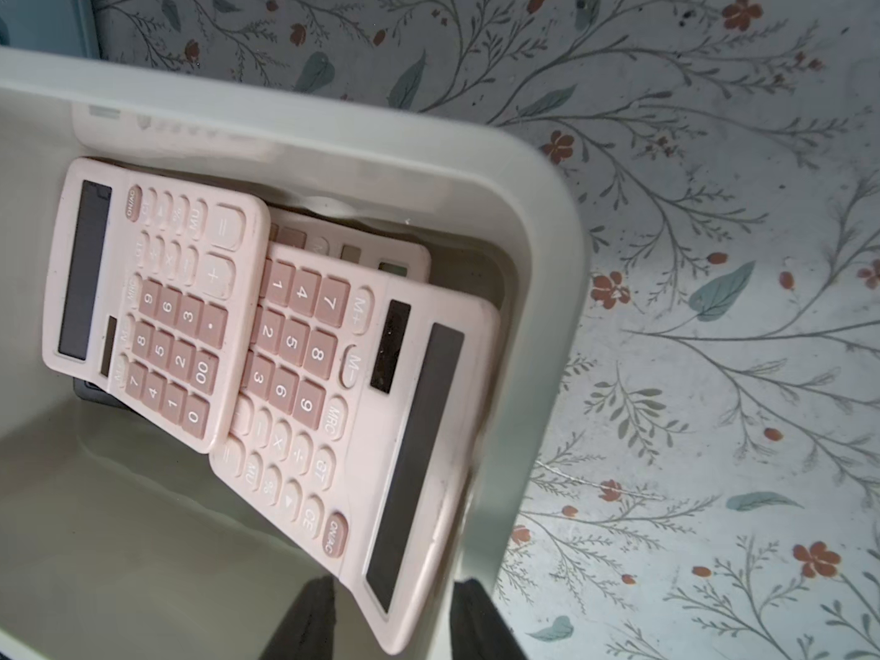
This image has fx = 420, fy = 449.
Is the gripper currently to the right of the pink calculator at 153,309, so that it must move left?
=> yes
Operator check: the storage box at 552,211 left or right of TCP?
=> For the storage box at 552,211, it's right.
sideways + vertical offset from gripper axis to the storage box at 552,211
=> Shift 3.5 centimetres to the right and 7.4 centimetres up.
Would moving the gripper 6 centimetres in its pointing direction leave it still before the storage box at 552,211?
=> no
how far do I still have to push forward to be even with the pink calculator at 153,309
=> About 14.0 centimetres, forward only.
